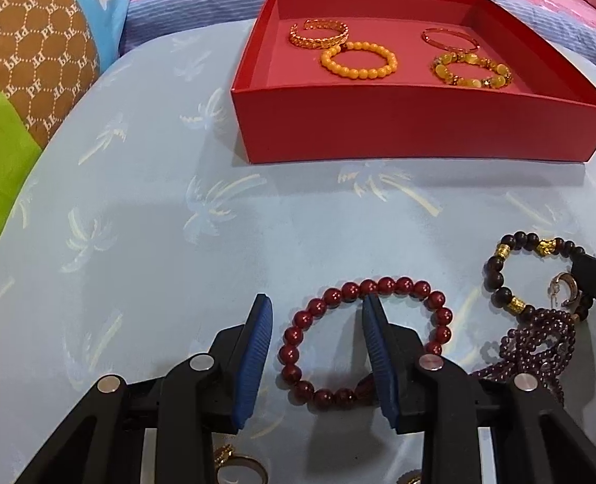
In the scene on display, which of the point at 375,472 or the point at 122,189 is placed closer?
the point at 375,472

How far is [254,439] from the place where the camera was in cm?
10.5

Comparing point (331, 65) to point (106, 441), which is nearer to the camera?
point (106, 441)

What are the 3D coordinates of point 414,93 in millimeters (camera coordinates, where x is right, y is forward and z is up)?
(53, 129, 68)

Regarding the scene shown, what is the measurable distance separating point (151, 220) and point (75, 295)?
0.06m

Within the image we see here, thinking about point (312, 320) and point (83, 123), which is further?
point (83, 123)

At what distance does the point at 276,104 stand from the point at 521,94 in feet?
0.41

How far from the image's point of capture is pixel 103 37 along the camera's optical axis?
278 millimetres

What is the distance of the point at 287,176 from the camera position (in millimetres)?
168

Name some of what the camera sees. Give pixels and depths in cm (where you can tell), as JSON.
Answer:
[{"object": "small gold hoop earring", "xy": [570, 284]}, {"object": "red tray", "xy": [410, 124], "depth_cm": 14.6}, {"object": "gold ring", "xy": [243, 474]}, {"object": "purple bead strand", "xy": [536, 344]}, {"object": "dark red bead bracelet", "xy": [436, 312]}]

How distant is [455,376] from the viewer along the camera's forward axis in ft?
0.23

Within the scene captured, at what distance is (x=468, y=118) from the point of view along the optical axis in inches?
5.46

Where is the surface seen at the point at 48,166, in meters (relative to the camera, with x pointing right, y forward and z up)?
(-0.204, 0.198, 0.056)

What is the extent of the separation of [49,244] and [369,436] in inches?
7.93

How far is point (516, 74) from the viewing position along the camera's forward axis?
0.22 metres

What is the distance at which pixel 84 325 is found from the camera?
0.430 feet

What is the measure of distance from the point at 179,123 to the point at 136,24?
295 mm

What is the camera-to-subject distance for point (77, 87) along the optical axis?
25.2cm
